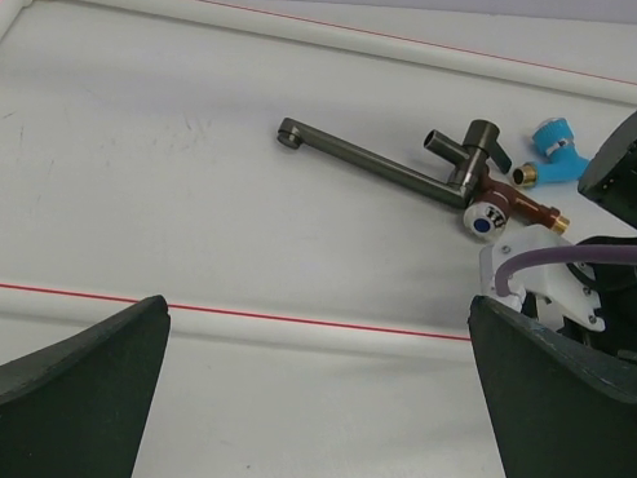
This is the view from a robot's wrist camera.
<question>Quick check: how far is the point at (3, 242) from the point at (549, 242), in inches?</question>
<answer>Roughly 15.8 inches</answer>
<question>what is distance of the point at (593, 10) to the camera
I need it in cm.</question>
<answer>Roughly 76.0 centimetres</answer>
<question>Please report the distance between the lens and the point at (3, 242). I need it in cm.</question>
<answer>Roughly 39.8 centimetres</answer>
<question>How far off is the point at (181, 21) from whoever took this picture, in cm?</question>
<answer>Roughly 58.9 centimetres</answer>
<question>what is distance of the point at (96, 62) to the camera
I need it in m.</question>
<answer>Roughly 0.528 metres</answer>
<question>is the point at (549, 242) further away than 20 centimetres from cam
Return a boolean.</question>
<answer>True</answer>
